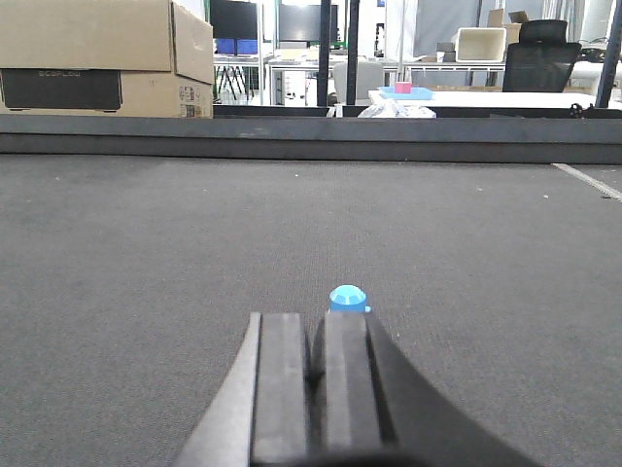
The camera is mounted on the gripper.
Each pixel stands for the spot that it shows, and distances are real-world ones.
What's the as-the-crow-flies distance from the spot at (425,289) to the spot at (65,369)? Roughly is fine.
32 centimeters.
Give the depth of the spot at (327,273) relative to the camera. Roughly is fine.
51 centimeters.
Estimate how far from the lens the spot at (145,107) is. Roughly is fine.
105 centimeters.
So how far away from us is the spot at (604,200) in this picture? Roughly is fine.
73 centimeters.
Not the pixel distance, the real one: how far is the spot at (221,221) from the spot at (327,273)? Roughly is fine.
21 centimeters.
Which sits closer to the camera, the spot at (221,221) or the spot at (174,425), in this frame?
The spot at (174,425).
